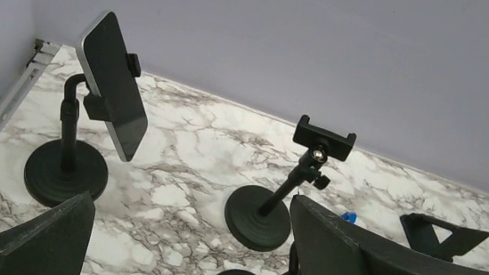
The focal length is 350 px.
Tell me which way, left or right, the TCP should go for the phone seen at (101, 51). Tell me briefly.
For alignment with the phone seen at (101, 51), the direction of travel is left.

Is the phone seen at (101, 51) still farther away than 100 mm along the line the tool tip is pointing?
Yes.

